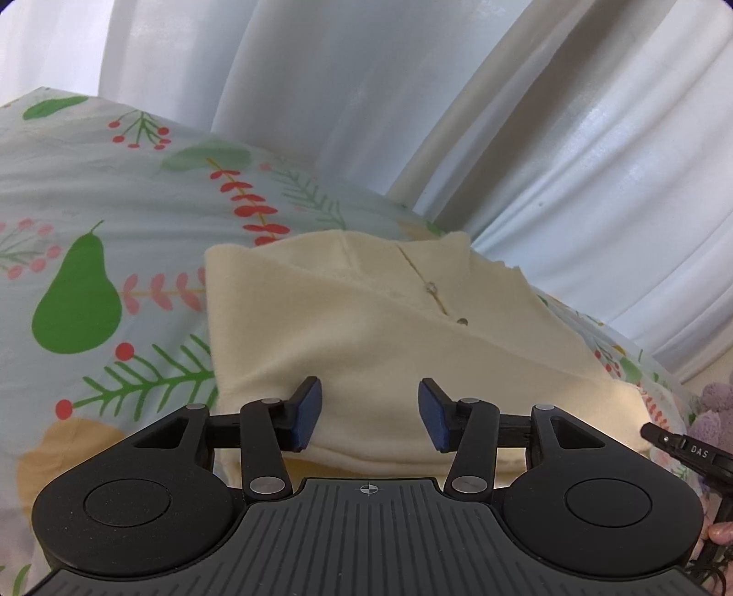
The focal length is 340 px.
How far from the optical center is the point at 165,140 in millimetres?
247

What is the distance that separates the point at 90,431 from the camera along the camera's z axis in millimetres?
111

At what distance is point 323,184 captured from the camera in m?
0.315

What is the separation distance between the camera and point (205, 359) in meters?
0.166

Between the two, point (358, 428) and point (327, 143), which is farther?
point (327, 143)

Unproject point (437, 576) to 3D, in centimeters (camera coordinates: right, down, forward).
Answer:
(1.0, 4.1, 3.9)

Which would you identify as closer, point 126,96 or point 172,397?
point 172,397

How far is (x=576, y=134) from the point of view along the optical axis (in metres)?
0.301

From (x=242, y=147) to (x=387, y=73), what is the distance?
15.5 centimetres

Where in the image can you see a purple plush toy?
(715, 403)

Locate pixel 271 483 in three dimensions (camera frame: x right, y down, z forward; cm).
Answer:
(-2.0, 3.7, 6.1)

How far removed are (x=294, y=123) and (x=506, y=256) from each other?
0.312 m

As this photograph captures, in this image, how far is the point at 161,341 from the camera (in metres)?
0.158

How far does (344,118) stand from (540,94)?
8.17 inches

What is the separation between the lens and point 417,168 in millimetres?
346

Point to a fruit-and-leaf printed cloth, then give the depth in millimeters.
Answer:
(91,192), 183 millimeters

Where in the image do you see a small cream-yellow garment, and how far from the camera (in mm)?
(376, 330), 194 mm

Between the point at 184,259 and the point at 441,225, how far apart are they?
0.993 ft

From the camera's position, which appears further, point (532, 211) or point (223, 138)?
point (532, 211)

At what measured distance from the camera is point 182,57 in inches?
9.45
